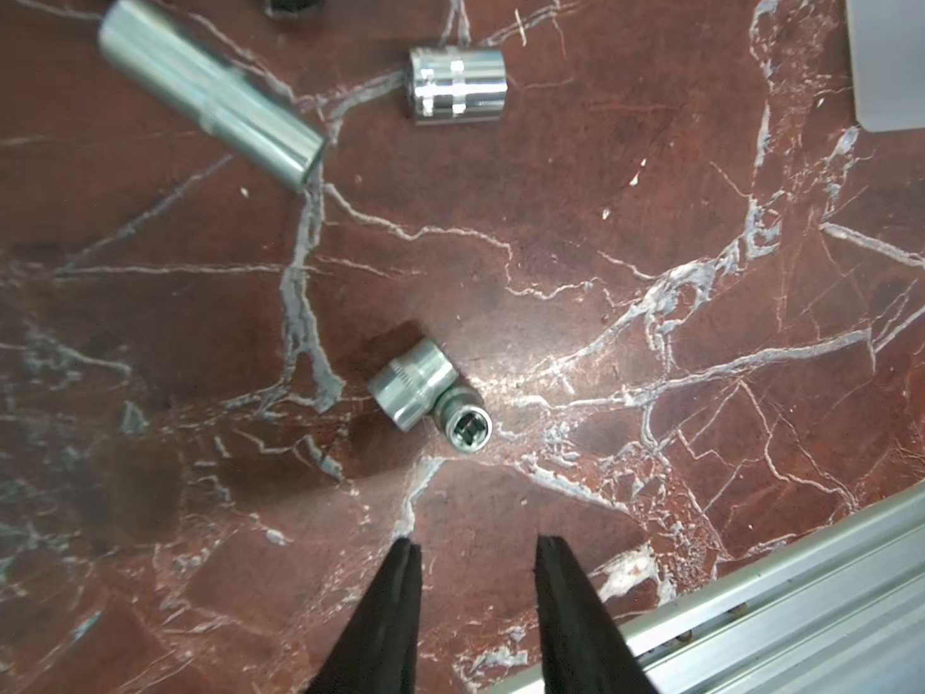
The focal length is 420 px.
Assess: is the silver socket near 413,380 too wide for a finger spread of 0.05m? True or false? false
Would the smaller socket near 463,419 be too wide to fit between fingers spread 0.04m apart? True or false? false
